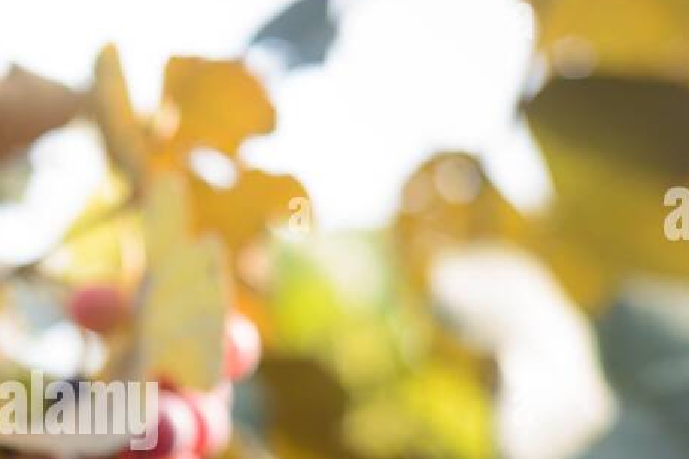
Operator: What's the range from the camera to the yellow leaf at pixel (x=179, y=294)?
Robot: 50.8 cm
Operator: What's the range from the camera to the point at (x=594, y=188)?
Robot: 74.3 cm
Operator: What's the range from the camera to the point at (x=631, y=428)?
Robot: 62.4 cm
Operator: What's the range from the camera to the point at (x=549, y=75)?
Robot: 74.3 cm
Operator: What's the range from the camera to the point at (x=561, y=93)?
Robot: 73.7 cm
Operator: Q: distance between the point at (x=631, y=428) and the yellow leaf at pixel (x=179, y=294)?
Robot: 18.2 cm
